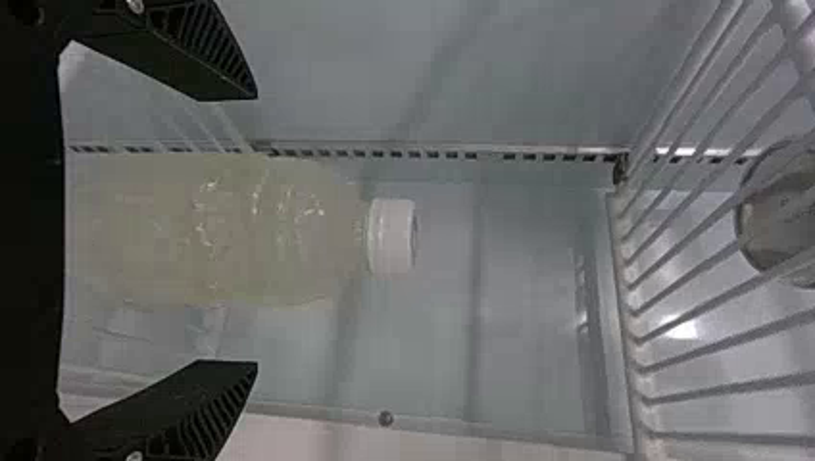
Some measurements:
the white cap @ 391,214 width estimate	0.019 m
